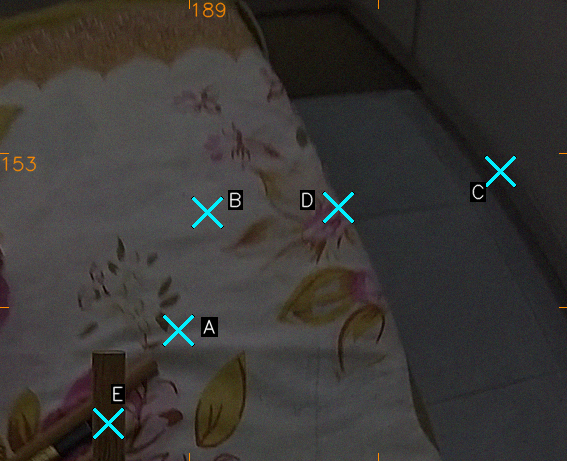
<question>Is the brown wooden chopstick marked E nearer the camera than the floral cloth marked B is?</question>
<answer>yes</answer>
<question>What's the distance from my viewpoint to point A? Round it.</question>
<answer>Maybe 28 centimetres.</answer>
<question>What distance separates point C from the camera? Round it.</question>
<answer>Looks like 81 centimetres.</answer>
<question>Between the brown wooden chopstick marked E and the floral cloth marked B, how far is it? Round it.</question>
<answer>Just about 25 centimetres.</answer>
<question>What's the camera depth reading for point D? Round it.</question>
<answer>Point D sits about 35 centimetres away.</answer>
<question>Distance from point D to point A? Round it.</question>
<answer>I'd say 13 centimetres.</answer>
